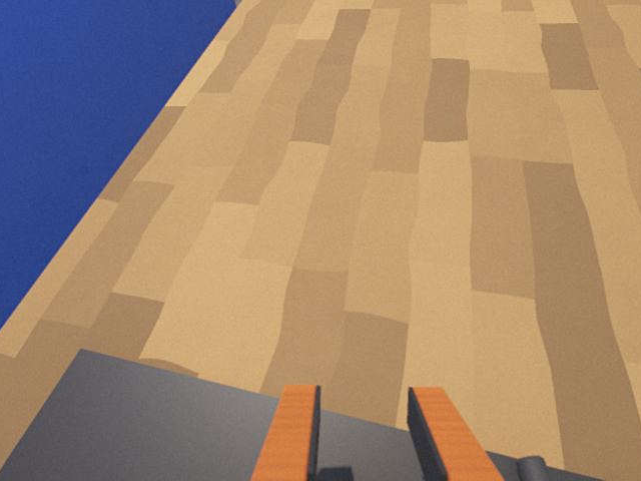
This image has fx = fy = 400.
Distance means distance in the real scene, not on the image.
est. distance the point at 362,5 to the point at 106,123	422 millimetres
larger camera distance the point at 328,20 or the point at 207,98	The point at 328,20
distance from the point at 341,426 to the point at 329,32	307 millimetres
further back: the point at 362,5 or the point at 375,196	The point at 362,5
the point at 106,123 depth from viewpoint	597 millimetres
